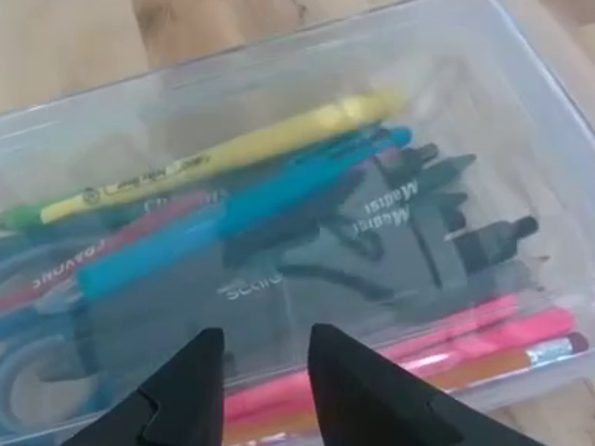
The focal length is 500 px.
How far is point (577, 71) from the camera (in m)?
0.193
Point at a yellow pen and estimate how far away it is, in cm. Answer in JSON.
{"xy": [363, 109], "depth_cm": 19.8}
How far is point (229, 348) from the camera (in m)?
0.167
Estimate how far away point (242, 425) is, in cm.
15.6
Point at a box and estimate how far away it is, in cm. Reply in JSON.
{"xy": [352, 176], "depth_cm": 18.6}
